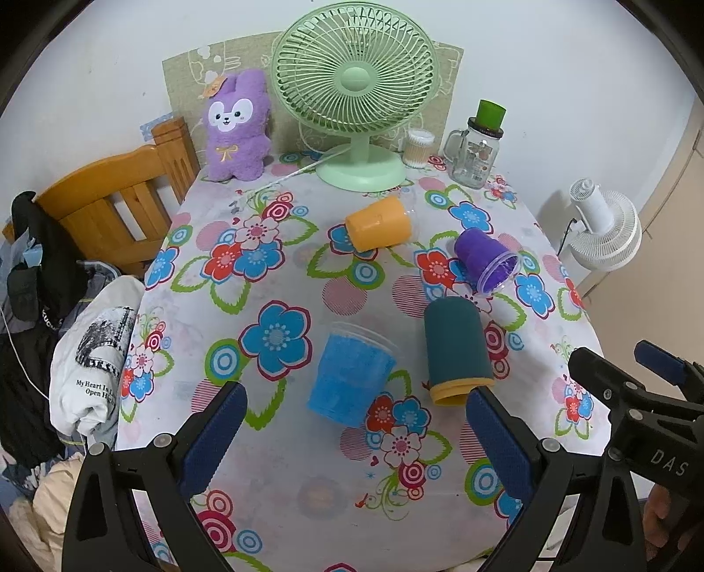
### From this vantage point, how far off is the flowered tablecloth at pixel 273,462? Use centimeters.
About 22.7 centimeters.

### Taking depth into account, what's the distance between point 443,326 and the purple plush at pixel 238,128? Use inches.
About 18.2 inches.

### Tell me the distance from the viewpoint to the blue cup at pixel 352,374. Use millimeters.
About 221 millimeters.

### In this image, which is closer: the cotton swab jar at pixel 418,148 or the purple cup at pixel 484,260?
The purple cup.

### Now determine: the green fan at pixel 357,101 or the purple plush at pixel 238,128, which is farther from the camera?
The purple plush.

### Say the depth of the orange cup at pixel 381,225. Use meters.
About 0.330 meters.

